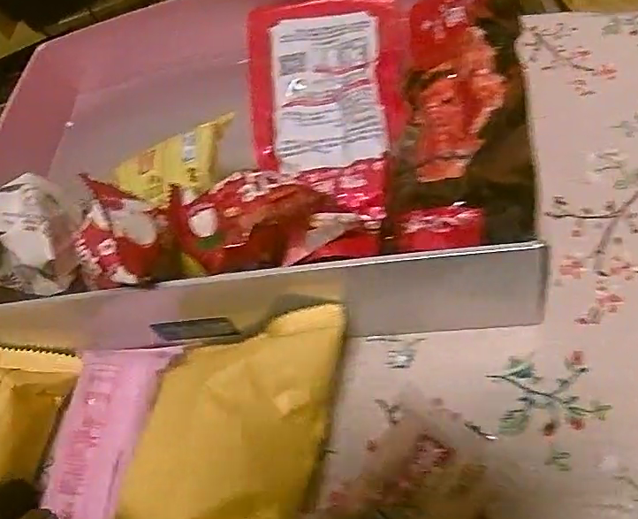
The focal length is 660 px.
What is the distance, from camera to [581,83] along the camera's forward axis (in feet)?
0.94

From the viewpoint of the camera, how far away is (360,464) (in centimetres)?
21.0

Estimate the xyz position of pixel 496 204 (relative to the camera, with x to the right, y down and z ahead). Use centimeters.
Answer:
(5.7, -1.9, 20.6)

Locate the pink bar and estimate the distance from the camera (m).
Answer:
(94, 468), 0.209 m

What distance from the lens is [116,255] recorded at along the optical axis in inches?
8.37

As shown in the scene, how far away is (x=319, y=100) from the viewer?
30.5cm

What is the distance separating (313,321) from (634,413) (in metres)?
0.11

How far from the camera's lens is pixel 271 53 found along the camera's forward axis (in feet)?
1.06

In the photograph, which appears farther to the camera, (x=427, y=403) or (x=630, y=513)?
(x=427, y=403)

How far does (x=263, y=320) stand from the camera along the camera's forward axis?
23.1 centimetres

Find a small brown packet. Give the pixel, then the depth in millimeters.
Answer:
[406,477], 184 millimeters

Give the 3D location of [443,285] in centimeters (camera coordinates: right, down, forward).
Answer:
(4.0, 0.7, 20.9)

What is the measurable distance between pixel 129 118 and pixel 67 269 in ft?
0.47

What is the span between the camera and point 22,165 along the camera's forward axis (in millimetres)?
331

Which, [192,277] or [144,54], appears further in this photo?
[144,54]

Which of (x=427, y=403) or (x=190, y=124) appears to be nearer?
(x=427, y=403)

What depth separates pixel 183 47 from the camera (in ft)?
1.19

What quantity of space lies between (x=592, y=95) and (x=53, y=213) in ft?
0.80
